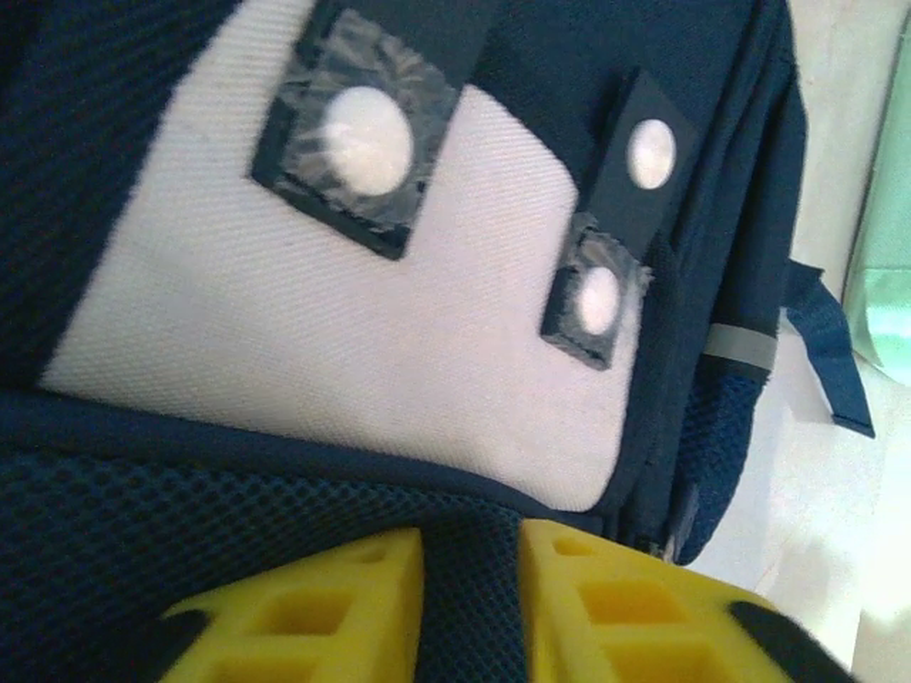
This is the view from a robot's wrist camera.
Q1. Suppose a camera move to centre the grey strip near (742, 345) is too large. Which side of centre will the grey strip near (742, 345) end up on, left or right?
A1. Left.

Q2. Turning the camera which way, left or right, would fail to move the navy fabric near (814, 312) toward the centre of the frame?
A2. Left.

Q3. Is the grey strip near (742, 345) inside a full-height crop that spans from the image's right edge to the gripper?
A3. Yes.

Q4. Suppose you stand behind the camera facing the same way. Which shoulder, right or left, is the navy fabric near (814, 312) closer to?
A4. Right.

